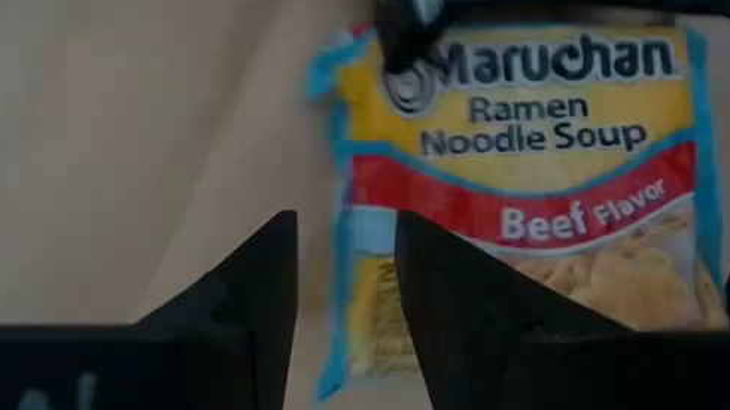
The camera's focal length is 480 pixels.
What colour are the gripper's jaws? Black
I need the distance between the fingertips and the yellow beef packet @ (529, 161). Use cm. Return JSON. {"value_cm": 7.6}
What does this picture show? A packet of Maruchan instant noodles lies on a plain brownish surface, with a gripper's dark jaws in front of it.
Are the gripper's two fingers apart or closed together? The two fingers are apart, with a gap between their tips.
